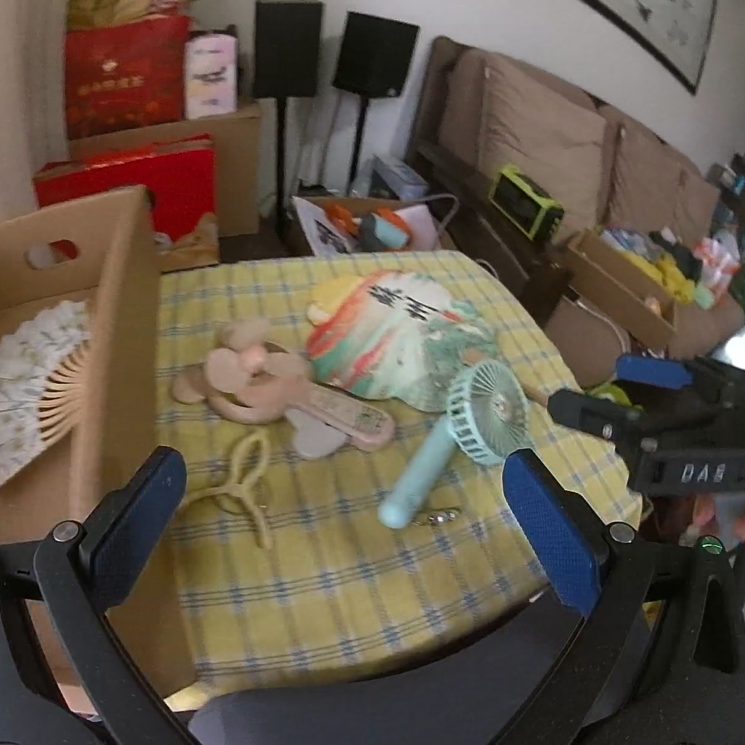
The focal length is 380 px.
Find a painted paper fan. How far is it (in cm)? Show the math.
Pixel: (392, 335)
Opposite edges: (309, 318), (492, 358)
Span in the image = sqrt((492 - 309)**2 + (358 - 318)**2) = 187 px
True span ~ 18.3 cm
Depth = focal length * true span / span in the image = 380 * 18.3 / 187 = 37.2 cm
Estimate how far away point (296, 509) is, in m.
0.24
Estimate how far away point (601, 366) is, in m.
0.74
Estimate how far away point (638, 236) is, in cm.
93.0
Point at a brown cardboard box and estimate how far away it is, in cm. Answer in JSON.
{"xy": [235, 132], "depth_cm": 59.7}
